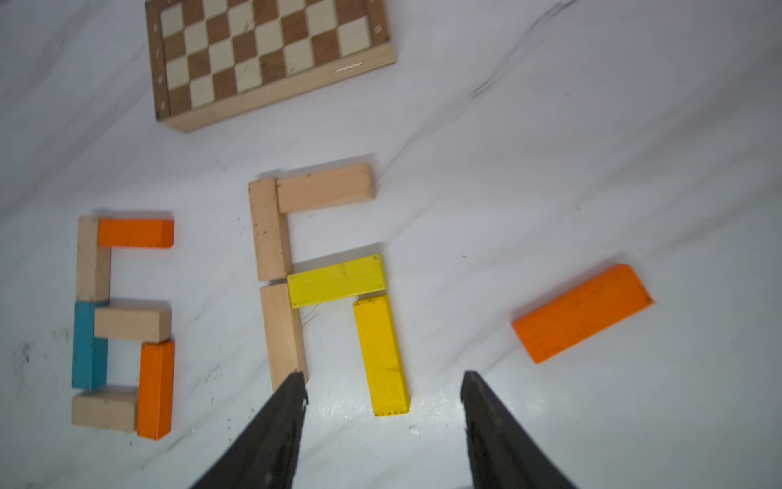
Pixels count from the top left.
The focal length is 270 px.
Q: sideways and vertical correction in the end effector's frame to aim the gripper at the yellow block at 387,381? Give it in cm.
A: 0.3cm to the right and 11.8cm down.
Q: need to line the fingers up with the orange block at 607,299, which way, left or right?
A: Right.
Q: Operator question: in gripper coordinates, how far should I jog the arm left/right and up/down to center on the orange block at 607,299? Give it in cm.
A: 16.0cm to the right and 3.8cm down.
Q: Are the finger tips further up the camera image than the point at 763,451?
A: Yes.
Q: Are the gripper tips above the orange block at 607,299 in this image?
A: No.
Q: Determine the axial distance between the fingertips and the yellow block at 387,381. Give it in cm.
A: 9.2cm.
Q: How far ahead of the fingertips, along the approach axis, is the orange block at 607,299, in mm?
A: 94mm.
